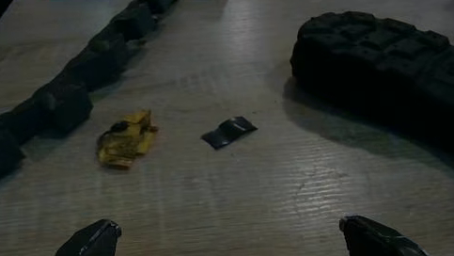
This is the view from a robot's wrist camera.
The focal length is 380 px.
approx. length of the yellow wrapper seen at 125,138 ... 1.8 inches.
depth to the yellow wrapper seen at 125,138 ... 9.8 inches.
